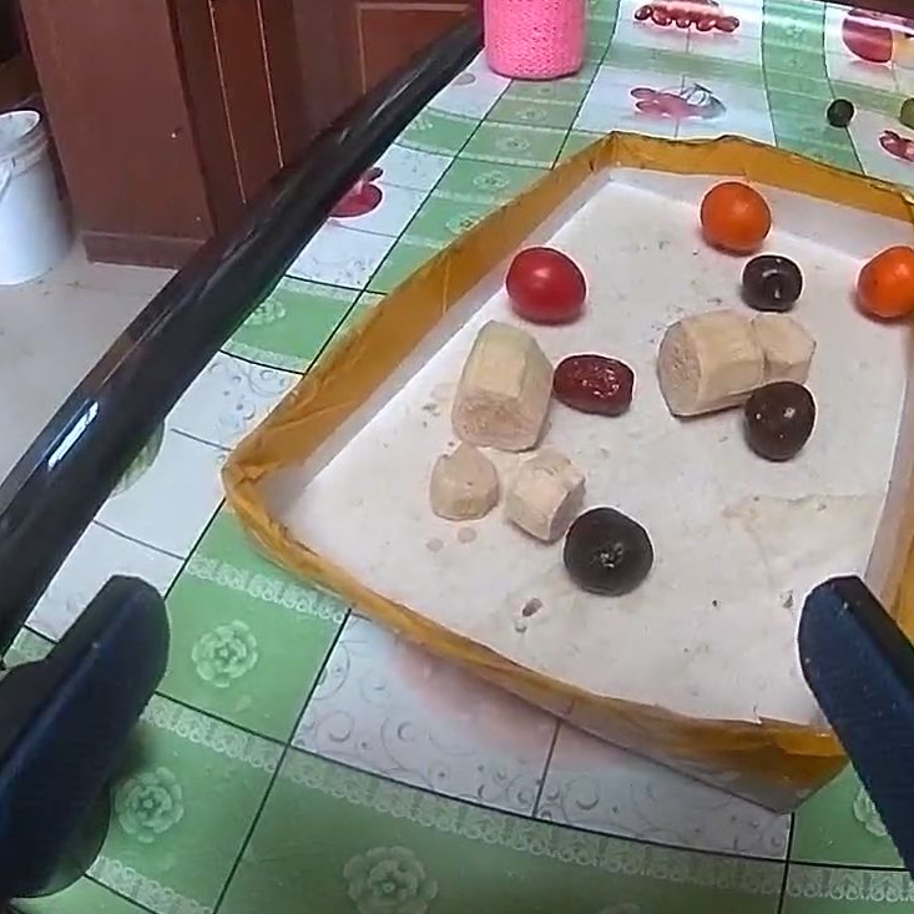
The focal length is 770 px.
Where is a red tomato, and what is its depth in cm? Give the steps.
Location: (544, 286)
Opposite edges: (505, 285), (585, 285)
Size in pixels = 585 - 505 = 80 px
Physical size ≈ 3.2 cm
Distance from the camera = focal length × physical size / size in pixels = 770 × 3.2 / 80 = 30.8 cm
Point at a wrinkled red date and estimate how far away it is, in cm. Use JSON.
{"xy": [592, 382], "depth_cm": 27.1}
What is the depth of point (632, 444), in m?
0.267
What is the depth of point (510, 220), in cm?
32.8
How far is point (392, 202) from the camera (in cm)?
40.2
